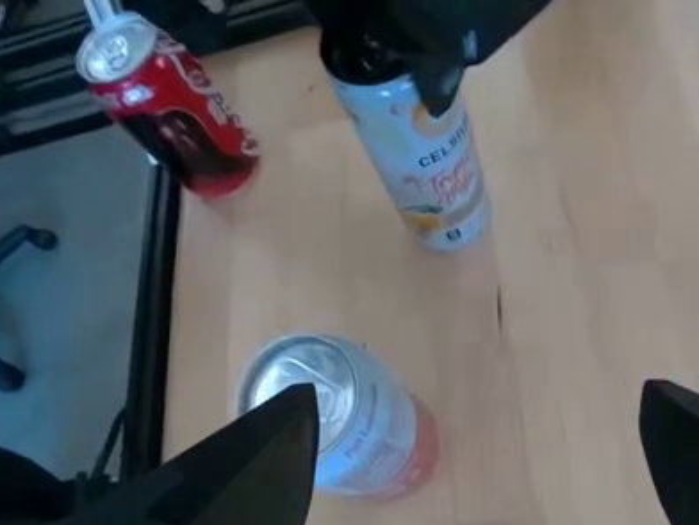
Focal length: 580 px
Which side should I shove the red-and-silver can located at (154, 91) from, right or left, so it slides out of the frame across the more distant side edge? left
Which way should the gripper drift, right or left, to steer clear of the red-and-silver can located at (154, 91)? right
